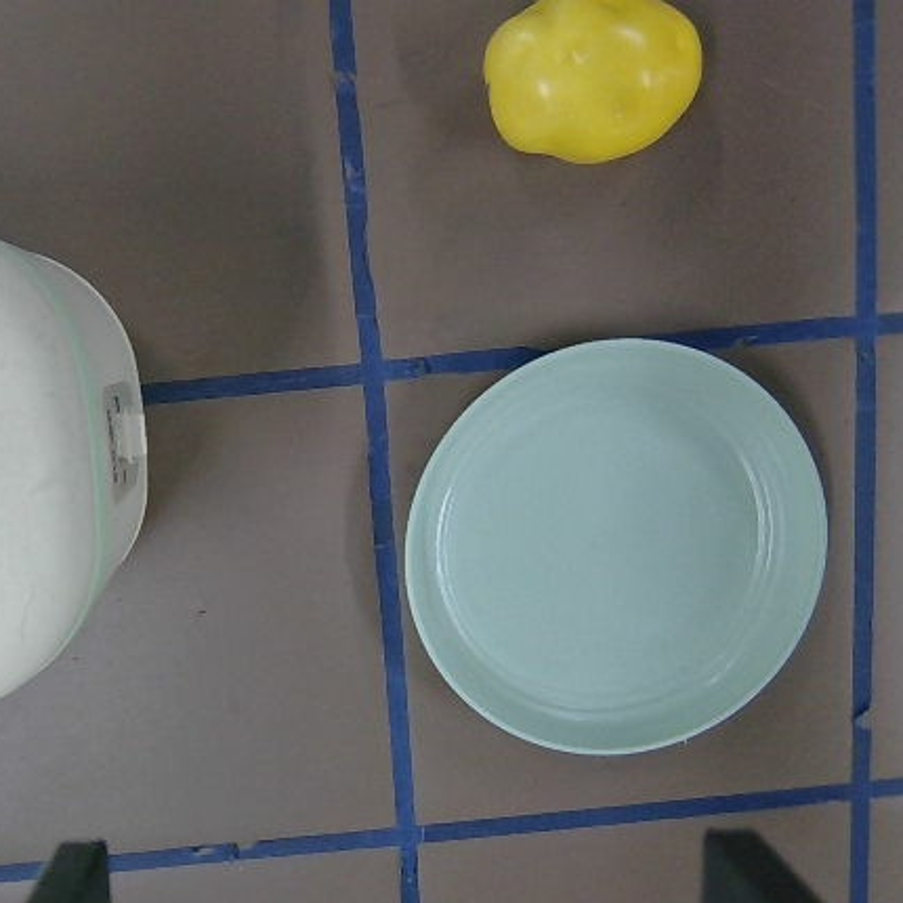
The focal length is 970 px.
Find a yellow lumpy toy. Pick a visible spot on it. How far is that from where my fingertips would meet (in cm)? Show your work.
Where the fingertips would meet: at (401, 862), depth: about 16.0 cm
Yellow lumpy toy: at (593, 74), depth: about 40.2 cm
Ahead = object depth - fingertip depth = 40.2 - 16.0 = 24.2 cm
Right of the fingertips: about 9.6 cm
Down from the fingertips: about -23.5 cm
Straight-line distance = sqrt(ahead^2 + right^2 + down^2) = sqrt(24.2^2 + 9.6^2 + (-23.5)^2) = 35.1 cm
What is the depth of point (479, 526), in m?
0.47
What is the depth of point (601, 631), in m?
0.48
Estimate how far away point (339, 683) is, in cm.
49.4
